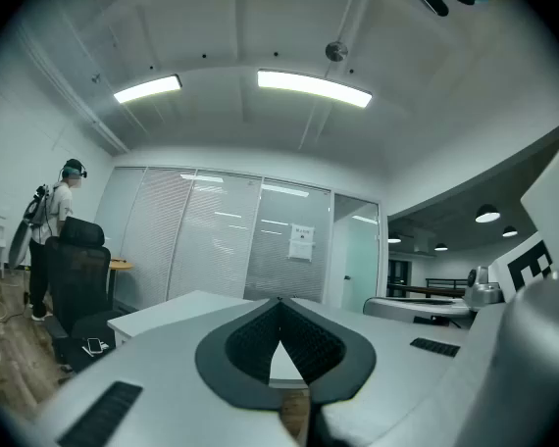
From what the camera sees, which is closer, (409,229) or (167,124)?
(167,124)

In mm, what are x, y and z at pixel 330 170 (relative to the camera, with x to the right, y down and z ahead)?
(923, -966, 2518)

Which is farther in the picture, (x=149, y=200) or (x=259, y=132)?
(x=259, y=132)

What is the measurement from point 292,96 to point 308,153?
1.05 m

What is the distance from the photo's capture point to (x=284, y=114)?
244.8 centimetres

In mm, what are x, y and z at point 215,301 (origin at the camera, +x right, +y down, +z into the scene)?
(-555, 672, 1125)

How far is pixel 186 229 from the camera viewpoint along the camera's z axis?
1990 mm

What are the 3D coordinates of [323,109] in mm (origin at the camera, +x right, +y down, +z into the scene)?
(781, -2053, 2241)

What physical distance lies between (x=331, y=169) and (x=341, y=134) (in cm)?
97.4

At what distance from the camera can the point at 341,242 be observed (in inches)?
99.39

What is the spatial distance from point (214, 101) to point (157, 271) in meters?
3.09

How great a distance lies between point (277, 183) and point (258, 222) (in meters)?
0.69

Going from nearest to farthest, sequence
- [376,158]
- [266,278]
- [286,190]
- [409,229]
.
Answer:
[266,278]
[286,190]
[376,158]
[409,229]

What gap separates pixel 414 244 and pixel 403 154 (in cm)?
399.9

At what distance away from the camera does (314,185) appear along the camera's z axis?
2.36m

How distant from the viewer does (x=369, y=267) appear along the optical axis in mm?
2375

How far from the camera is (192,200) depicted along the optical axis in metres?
2.11

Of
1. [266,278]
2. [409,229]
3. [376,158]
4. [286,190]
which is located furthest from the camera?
[409,229]

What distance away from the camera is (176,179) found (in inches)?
85.53

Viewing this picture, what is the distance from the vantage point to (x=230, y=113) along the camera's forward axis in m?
2.45

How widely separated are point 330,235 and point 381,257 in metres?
1.04

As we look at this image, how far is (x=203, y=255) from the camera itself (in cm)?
193.0

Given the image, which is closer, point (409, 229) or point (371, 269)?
point (371, 269)
